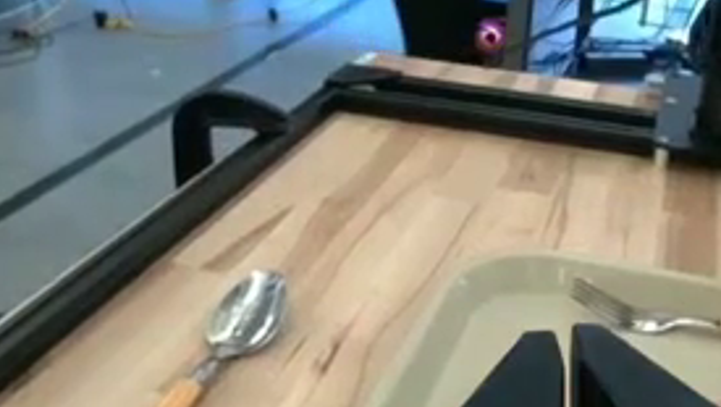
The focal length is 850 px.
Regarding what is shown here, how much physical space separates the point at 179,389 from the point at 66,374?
0.07m

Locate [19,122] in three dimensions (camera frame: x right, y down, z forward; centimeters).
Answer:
(-115.2, -27.8, 311.0)

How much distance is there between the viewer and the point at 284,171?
2.334 feet

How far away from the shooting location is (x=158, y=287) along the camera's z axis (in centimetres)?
55.5

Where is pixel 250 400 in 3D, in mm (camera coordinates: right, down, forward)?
(-56, 103, 456)

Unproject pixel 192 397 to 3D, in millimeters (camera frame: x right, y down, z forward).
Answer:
(-84, 100, 450)

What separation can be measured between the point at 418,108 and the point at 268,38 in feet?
10.91

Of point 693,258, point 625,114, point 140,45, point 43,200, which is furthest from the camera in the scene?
point 140,45

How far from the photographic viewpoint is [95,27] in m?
4.13

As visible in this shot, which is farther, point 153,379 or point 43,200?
point 43,200

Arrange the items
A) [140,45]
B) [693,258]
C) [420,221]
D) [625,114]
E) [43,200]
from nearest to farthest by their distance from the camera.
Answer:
[693,258], [420,221], [625,114], [43,200], [140,45]

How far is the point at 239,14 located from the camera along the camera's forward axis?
4406 mm

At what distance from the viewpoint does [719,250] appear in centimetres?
58.9

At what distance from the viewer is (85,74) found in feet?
11.70

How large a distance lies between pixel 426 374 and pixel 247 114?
1.132ft

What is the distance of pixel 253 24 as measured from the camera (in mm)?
4214

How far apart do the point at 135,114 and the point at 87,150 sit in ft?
1.10

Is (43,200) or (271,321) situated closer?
(271,321)

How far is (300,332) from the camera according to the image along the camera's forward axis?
0.51 m

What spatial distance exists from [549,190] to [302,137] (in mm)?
228

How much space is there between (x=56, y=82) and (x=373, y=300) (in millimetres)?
3194

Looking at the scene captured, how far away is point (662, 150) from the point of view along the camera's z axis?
0.72 m
